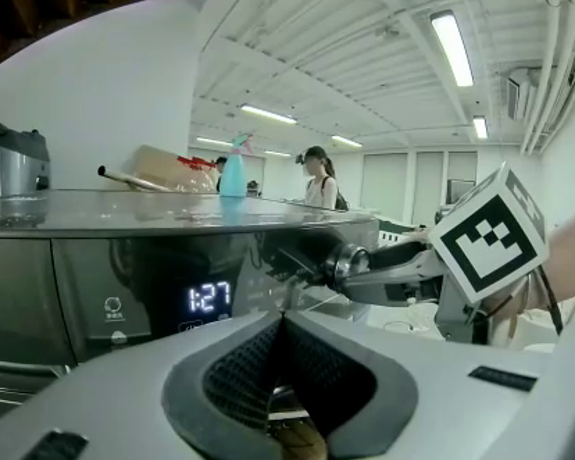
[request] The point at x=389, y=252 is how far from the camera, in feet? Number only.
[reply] 0.8
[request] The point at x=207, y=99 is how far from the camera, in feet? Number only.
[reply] 11.7
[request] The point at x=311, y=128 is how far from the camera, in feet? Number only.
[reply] 14.3
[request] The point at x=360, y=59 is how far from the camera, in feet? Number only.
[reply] 6.7
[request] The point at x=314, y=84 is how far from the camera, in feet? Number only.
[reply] 9.0
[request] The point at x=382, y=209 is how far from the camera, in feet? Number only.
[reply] 15.7
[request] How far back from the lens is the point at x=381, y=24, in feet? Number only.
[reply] 4.5
